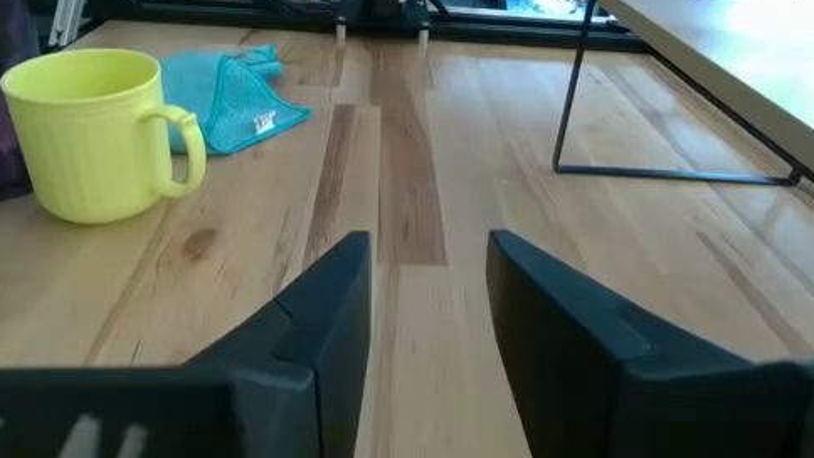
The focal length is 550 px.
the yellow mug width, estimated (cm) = 9
